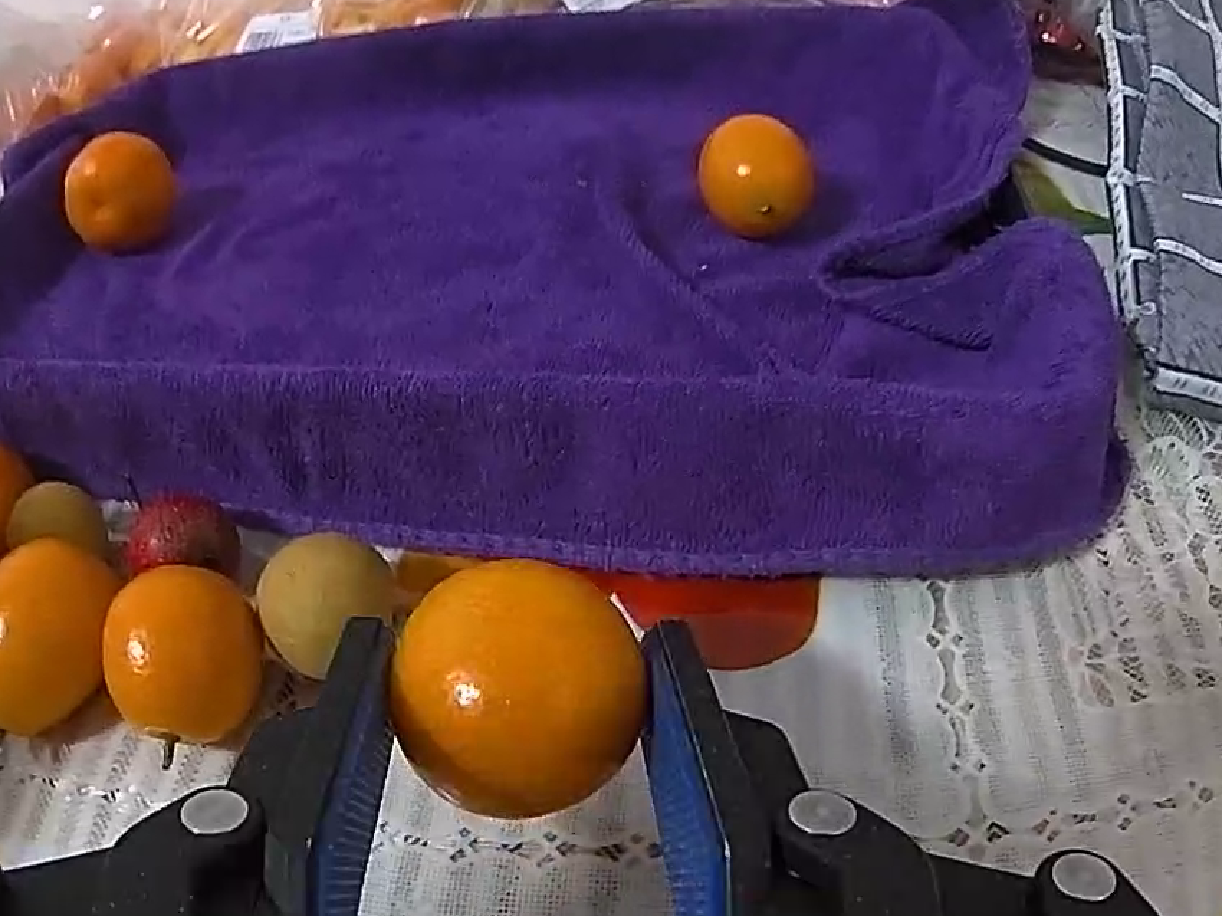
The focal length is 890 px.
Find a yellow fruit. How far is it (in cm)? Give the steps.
Pixel: (328, 580)
Edge pixels: (269, 644), (370, 547)
Size in the image = sqrt((370 - 269)**2 + (644 - 547)**2) = 140 px
Actual size ~ 2.5 cm
Distance = focal length * actual size / size in the image = 890 * 2.5 / 140 = 15.9 cm
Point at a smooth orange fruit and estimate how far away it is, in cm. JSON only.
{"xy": [519, 670], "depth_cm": 10.1}
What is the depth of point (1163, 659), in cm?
12.6
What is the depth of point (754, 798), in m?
0.078
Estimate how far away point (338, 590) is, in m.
0.150
